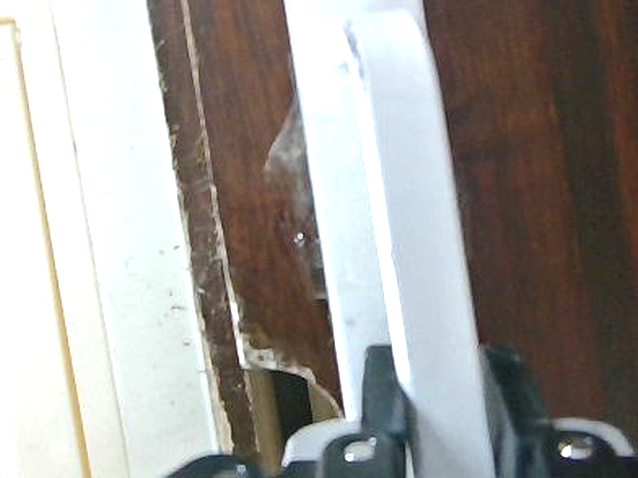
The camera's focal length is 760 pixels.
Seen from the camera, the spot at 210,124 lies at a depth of 9.0 in.
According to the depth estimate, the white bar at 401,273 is 5.2 in from the camera.
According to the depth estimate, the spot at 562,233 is 9.4 in from the camera.
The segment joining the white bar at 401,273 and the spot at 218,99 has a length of 4.5 in.
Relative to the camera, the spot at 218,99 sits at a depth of 8.9 in.
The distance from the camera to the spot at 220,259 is 9.2 in.
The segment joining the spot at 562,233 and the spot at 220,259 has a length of 4.2 in.
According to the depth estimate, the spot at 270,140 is 9.0 in from the camera.
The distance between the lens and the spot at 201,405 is 9.5 in.
